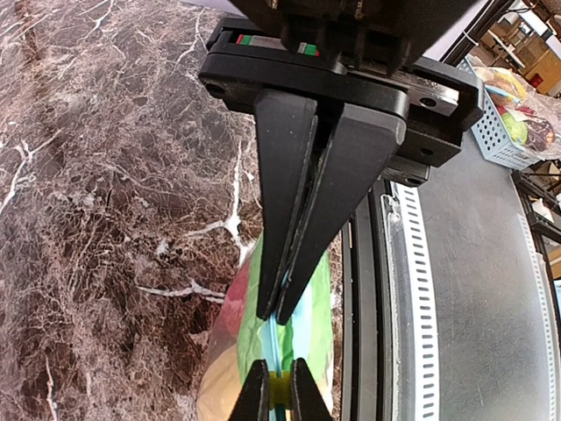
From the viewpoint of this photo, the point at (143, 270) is 223 mm away.
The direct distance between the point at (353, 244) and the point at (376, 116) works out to 241 mm.
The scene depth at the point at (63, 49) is 299 mm.
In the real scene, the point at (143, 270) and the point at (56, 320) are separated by 84 mm, point to point.
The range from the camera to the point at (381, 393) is 235 mm.
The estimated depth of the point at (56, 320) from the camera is 178 mm.
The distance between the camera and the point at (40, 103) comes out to 253 mm.
